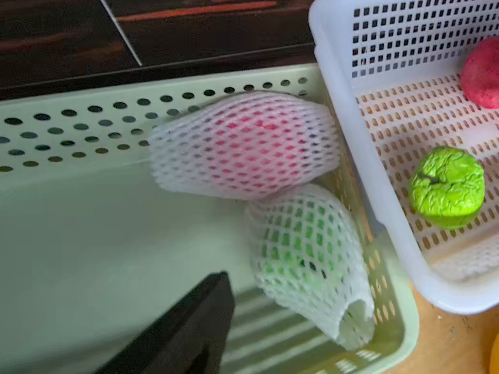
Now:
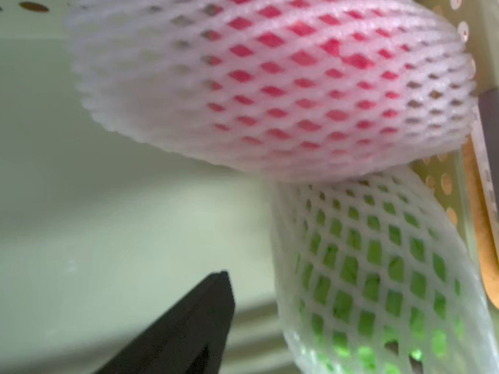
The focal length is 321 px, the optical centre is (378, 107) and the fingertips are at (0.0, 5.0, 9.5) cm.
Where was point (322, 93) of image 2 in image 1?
[257, 152]
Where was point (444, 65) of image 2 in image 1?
[318, 129]
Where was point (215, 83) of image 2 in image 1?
[211, 157]
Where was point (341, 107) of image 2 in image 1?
[267, 157]
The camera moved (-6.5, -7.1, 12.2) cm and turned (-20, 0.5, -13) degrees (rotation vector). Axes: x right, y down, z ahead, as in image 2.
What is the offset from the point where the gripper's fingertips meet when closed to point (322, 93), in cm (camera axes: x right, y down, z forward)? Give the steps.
Match in image 1: (257, 152)
Lens distortion: small, but non-square pixels can throw off triangulation
Estimated depth ≈ 10.3 cm
Right of the camera = (x − centre x) × depth / focal length = (322 − 378) × 10.3 / 321 = -1.8 cm
Down from the camera = (y − centre y) × depth / focal length = (93 − 107) × 10.3 / 321 = -0.4 cm
From the fingertips = (right, down, depth) − fingertips = (-1.8, -0.4, 10.3) − (0.0, 5.0, 9.5) = (-1.8, -5.4, 0.8) cm
Between the fingers? no
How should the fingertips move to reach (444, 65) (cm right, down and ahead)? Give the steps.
Match in image 1: (318, 129)
Lens distortion: small
With the camera's turn undone = (318, 129) rotated by (20, -0.5, 13) degrees = (322, 0)
Shift in x = 322 − 444 = -122 px
Pixels from centre = 322 − 378 = -56 px
Depth = (focal length × move right − pixels from centre × move ahead) / shift = (321 × (-6.5) − (-56) × 12.2) / (-122) = (-2086.5 − (-683.2)) / (-122) = -1403.3 / (-122) = 11.5 cm
Right of the camera = (x − centre x) × depth / focal length = (444 − 378) × 11.5 / 321 = 2.4 cm
Down from the camera = (y − centre y) × depth / focal length = (65 − 107) × 11.5 / 321 = -1.5 cm
From the fingertips = (right, down, depth) − fingertips = (2.4, -1.5, 11.5) − (0.0, 5.0, 9.5) = (2.4, -6.5, 2.0) cm
Between the fingers? no
